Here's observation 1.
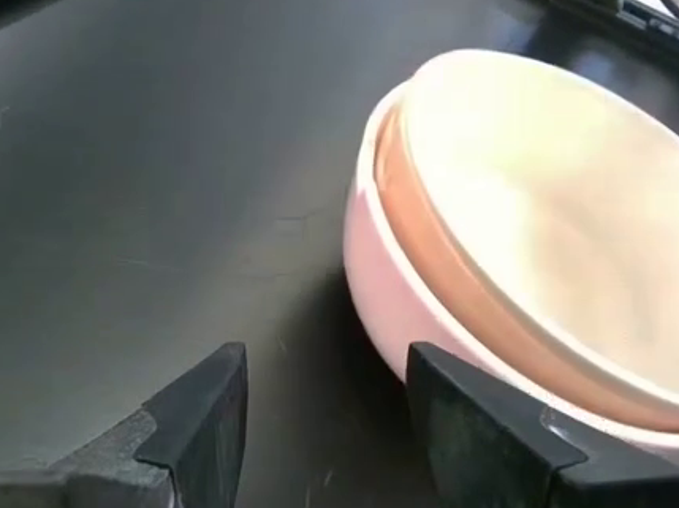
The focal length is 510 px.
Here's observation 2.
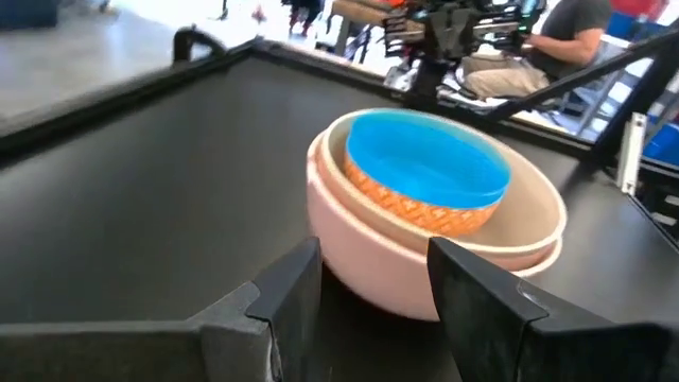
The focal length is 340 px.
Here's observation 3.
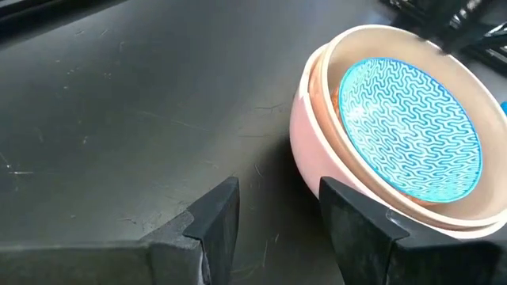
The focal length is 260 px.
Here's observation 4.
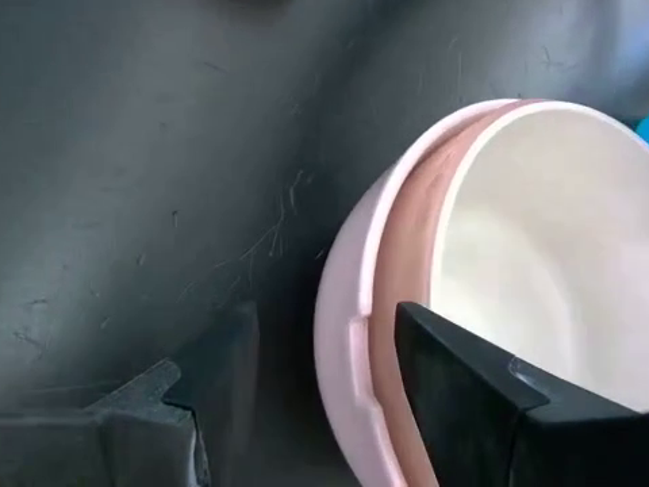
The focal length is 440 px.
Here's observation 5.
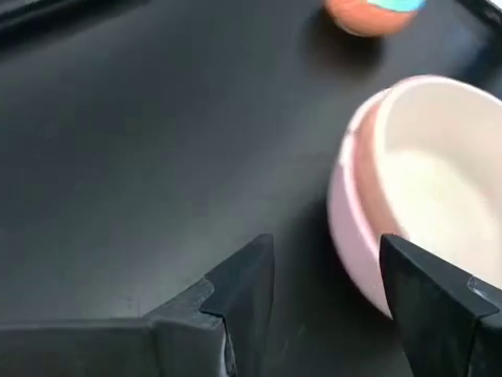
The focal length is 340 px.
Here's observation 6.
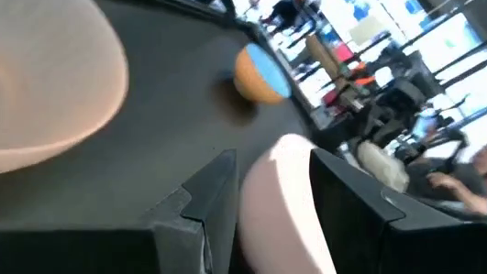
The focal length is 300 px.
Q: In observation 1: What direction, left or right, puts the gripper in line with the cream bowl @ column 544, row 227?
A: Hmm, right.
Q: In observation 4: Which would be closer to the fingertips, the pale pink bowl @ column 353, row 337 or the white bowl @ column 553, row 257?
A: My pick is the pale pink bowl.
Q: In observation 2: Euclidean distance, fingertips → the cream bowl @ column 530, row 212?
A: 18.3 cm away.
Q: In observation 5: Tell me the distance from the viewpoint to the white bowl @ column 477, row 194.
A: That's 26.2 cm.
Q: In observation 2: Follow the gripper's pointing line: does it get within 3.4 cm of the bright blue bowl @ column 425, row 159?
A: No
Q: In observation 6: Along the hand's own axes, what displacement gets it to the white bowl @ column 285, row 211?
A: Move 1.9 cm right, 9.0 cm down and 8.7 cm forward.
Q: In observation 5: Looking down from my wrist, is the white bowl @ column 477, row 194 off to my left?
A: No
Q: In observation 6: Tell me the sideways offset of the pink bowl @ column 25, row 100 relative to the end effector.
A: I'd say 16.8 cm left.
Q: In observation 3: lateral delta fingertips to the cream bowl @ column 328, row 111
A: About 3.6 cm right, I think.
